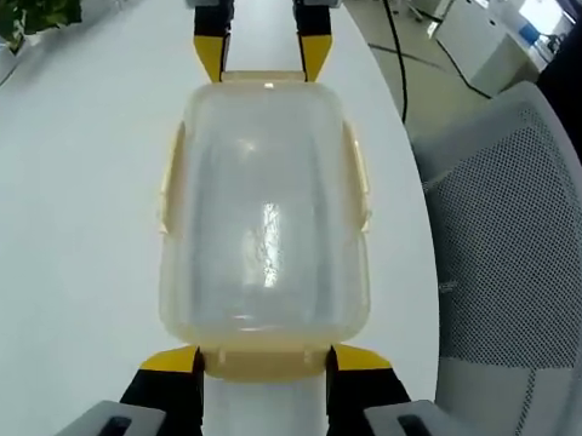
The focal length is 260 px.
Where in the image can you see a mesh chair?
[507,274]

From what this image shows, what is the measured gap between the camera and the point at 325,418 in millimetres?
165

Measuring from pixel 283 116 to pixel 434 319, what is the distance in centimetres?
23.3

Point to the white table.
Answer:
[40,239]

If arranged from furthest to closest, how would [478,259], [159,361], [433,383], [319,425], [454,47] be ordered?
[454,47] > [478,259] > [433,383] > [319,425] > [159,361]

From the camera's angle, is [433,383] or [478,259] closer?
[433,383]

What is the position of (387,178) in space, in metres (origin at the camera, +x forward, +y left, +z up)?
(0.249, -0.099, 0.041)

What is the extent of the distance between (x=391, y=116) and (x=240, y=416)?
349 millimetres

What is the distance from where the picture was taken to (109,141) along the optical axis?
219mm

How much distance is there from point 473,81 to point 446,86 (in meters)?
0.518

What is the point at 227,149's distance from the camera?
0.633 ft

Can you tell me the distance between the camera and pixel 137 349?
0.163m

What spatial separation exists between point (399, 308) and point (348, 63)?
1.027 ft

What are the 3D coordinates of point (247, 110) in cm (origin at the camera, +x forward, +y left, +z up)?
(20.0, 3.5, 9.0)

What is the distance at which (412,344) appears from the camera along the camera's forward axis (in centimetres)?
19.7

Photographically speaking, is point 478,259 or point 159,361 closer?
point 159,361

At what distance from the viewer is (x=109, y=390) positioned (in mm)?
143

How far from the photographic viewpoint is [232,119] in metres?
0.196

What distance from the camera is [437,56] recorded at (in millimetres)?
1772
